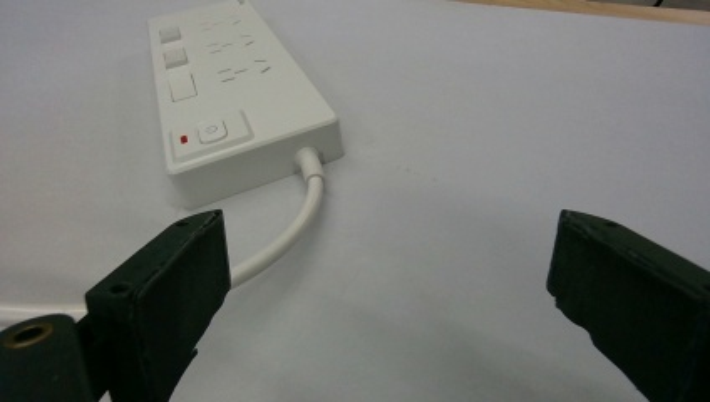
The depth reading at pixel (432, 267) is 14.7 centimetres.
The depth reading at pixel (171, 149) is 17.3 centimetres.
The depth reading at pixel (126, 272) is 6.5 centimetres.
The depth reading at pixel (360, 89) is 24.3 centimetres.
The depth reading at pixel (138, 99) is 25.6 centimetres.
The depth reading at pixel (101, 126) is 23.6 centimetres.
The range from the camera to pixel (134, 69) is 28.9 centimetres.
